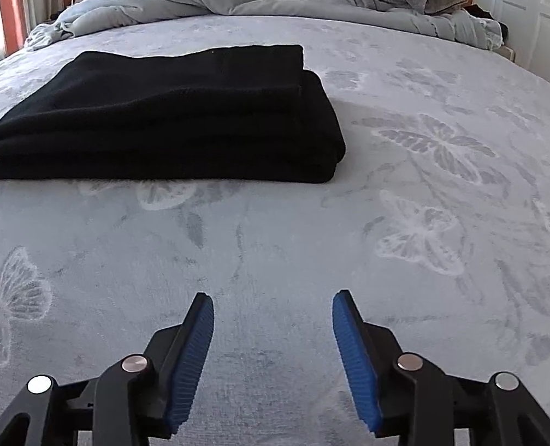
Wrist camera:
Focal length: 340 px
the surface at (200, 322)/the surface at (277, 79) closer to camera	the surface at (200, 322)
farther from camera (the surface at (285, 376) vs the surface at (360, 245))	the surface at (360, 245)
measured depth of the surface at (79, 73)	297 mm
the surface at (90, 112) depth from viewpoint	211 mm
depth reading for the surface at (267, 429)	113 mm
